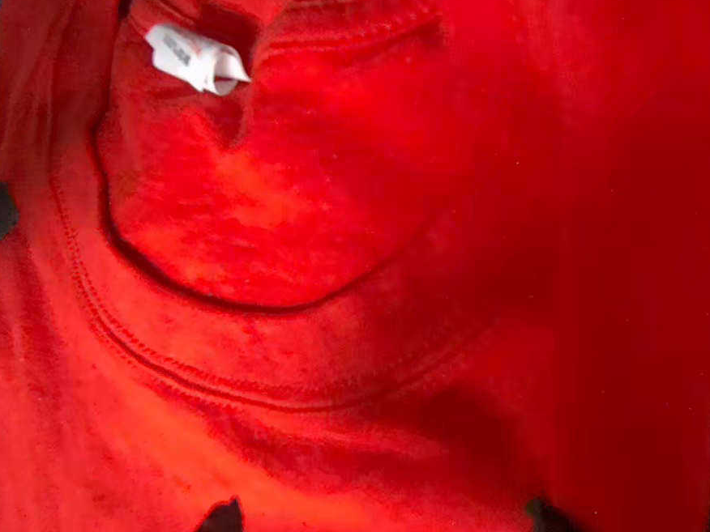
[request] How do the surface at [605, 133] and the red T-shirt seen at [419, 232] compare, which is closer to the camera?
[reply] Going with the surface at [605, 133].
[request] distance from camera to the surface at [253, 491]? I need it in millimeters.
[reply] 126 mm from the camera.
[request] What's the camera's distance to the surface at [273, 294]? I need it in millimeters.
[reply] 123 mm.
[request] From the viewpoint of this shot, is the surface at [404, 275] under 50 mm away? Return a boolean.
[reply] False
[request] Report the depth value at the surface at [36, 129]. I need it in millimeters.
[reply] Looks like 181 mm.
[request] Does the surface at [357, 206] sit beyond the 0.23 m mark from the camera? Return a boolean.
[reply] False
